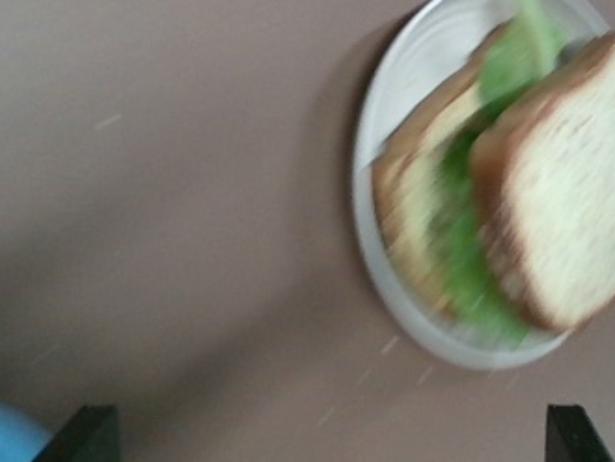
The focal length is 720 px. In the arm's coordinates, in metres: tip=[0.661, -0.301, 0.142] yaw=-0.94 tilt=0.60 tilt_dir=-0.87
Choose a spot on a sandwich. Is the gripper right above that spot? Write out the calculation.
Sandwich: pixel (569, 187)
Spot straight below the gripper: (145, 292)
Offset right in the image ≈ 0.171 m
Offset up in the image ≈ 0.035 m
Image right, in the arm's axes = (cos(yaw), sin(yaw)) = (cos(-0.94), sin(-0.94)) = (0.590, -0.808)
Image up, in the arm's axes = (-sin(yaw), cos(yaw)) = (0.808, 0.590)
Move = offset right · image right + offset up · image up = 0.171 · (0.590, -0.808) + 0.035 · (0.808, 0.590) = (0.129, -0.118) m
New position = tip + move = (0.661, -0.301) + (0.129, -0.118) = (0.790, -0.419) m
Length of the move = √(0.129² + (-0.118)²) = 0.175 m
Lined up (within 0.02 m)? 0.175 ≥ 0.02, so no
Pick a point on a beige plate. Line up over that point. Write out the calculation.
Beige plate: pixel (384, 94)
Spot straight below the gripper: (145, 292)
Offset right in the image ≈ 0.112 m
Offset up in the image ≈ 0.079 m
Image right, in the arm's axes = (cos(yaw), sin(yaw)) = (cos(-0.94), sin(-0.94)) = (0.590, -0.808)
Image up, in the arm's axes = (-sin(yaw), cos(yaw)) = (0.808, 0.590)
Move = offset right · image right + offset up · image up = 0.112 · (0.590, -0.808) + 0.079 · (0.808, 0.590) = (0.130, -0.044) m
New position = tip + move = (0.661, -0.301) + (0.130, -0.044) = (0.791, -0.345) m
Length of the move = √(0.130² + (-0.044)²) = 0.137 m
Lined up before the move (within 0.02 m)? 0.137 ≥ 0.02, so no
